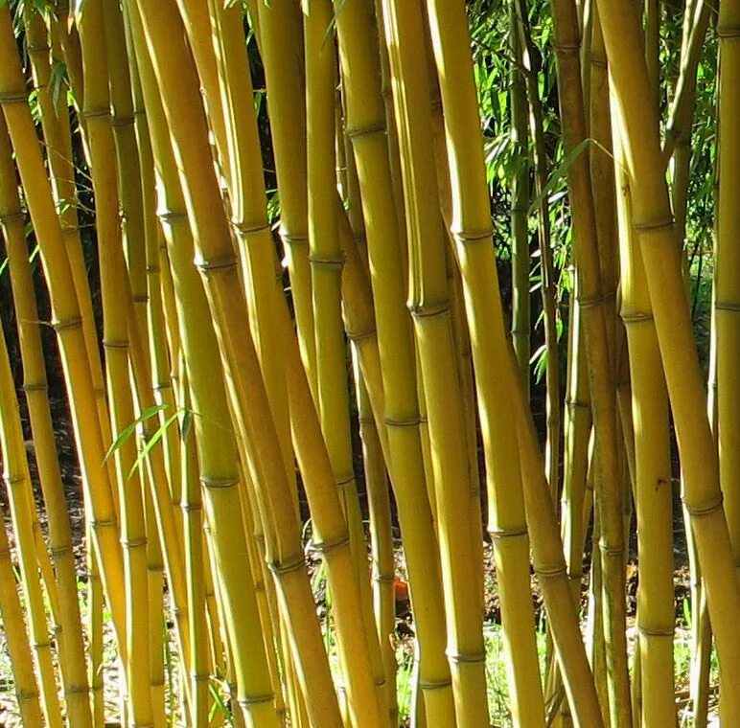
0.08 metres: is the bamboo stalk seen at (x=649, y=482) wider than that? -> No
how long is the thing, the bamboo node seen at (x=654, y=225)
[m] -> About 0.05 metres
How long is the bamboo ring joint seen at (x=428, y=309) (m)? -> About 0.05 metres
